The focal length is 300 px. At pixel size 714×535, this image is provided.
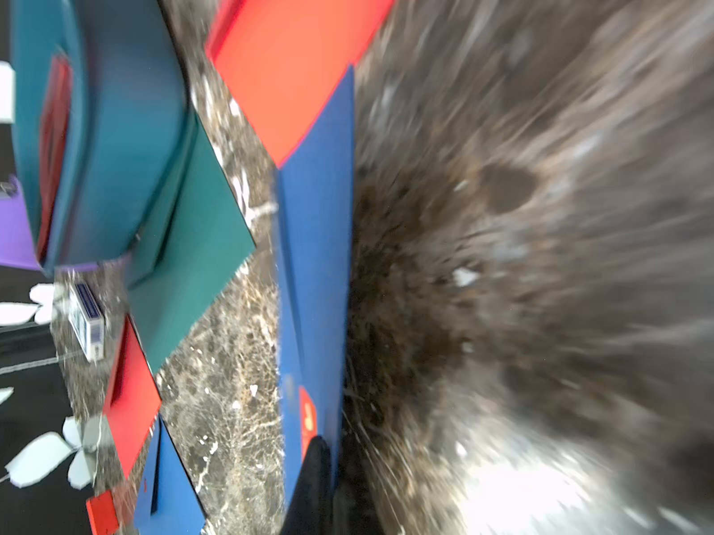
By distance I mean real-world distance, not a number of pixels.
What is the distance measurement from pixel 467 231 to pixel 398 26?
0.077 m

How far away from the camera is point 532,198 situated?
0.098 meters

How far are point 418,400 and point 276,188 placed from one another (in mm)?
120

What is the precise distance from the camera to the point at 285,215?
156mm

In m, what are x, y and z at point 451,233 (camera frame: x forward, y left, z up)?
(0.112, -0.033, 0.011)

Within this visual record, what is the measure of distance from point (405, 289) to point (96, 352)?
0.471 m

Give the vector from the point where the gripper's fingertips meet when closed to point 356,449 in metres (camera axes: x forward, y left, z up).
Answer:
(0.053, -0.008, -0.030)

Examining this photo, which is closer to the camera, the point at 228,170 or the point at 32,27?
the point at 228,170

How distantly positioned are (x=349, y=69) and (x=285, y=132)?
4.4cm

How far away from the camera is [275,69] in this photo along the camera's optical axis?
6.04 inches

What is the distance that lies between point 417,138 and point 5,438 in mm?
909

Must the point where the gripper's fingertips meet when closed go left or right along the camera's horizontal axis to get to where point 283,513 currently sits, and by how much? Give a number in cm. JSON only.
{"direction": "left", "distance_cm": 3.8}

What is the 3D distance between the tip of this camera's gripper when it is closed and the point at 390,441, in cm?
5.1

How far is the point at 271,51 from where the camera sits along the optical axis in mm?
154

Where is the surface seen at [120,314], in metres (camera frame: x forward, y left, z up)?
(0.331, 0.284, -0.052)

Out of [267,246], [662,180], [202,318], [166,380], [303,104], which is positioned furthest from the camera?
[166,380]

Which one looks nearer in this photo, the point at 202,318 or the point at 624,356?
the point at 624,356

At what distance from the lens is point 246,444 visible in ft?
0.658

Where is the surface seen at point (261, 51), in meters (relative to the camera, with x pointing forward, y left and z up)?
(0.158, 0.052, 0.108)

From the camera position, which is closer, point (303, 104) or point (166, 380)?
point (303, 104)

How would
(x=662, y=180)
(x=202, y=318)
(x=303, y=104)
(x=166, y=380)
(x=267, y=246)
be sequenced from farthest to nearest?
(x=166, y=380), (x=202, y=318), (x=267, y=246), (x=303, y=104), (x=662, y=180)

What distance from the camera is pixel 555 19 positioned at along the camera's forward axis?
0.300ft

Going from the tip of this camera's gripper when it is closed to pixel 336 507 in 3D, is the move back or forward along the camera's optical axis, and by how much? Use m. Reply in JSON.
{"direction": "back", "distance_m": 0.028}

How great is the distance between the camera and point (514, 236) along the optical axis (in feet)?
0.332

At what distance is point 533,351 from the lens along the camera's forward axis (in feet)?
0.332

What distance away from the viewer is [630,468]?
0.298 ft
